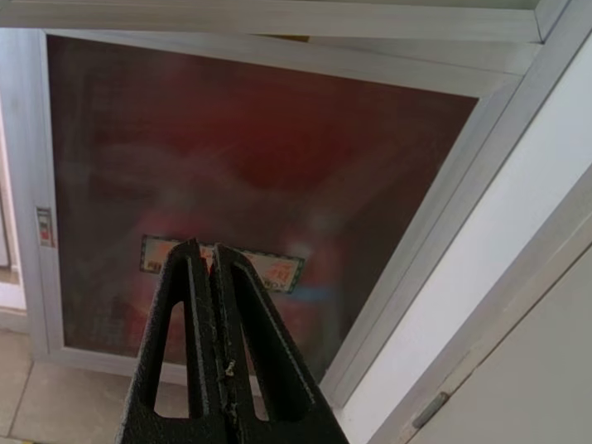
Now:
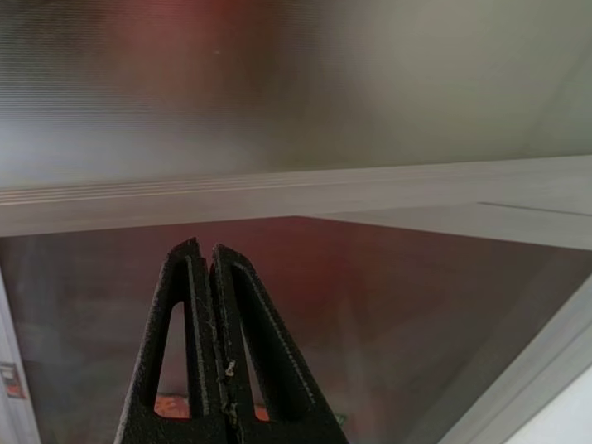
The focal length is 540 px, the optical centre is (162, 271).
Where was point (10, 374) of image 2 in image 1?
[45, 219]
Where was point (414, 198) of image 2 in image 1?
[337, 27]
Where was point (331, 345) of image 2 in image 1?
[292, 185]
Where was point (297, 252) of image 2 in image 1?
[268, 97]
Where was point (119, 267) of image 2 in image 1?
[140, 112]
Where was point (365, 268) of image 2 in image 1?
[315, 112]
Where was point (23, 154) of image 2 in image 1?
out of view
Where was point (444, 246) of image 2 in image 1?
[368, 92]
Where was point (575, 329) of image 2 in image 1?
[462, 166]
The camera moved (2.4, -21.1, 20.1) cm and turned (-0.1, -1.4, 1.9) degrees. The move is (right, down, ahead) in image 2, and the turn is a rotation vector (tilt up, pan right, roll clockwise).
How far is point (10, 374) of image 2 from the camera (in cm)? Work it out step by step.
In image 1: (45, 219)
Lens distortion: small
Without the rotation = (45, 219) rotated by (0.1, 1.4, -1.9) degrees = (57, 222)
Parallax in y = 222 - 374 = -152 px
Pixels from centre = 222 - 271 = -49 px
Depth = (focal length * move down - pixels from centre * move ahead) / parallax = (540 * (-21.1) - (-49) * 20.1) / (-152) = (-11394 - (-984.9)) / (-152) = -10409.1 / (-152) = 68.5 cm
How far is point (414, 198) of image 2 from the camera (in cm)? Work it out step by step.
In image 1: (337, 27)
Lens distortion: small
Without the rotation = (337, 27) rotated by (0.1, 1.4, -1.9) degrees = (344, 18)
Parallax in y = 18 - 198 = -180 px
Pixels from centre = 18 - 271 = -253 px
Depth = (focal length * move down - pixels from centre * move ahead) / parallax = (540 * (-21.1) - (-253) * 20.1) / (-180) = (-11394 - (-5085.3)) / (-180) = -6308.7 / (-180) = 35.0 cm
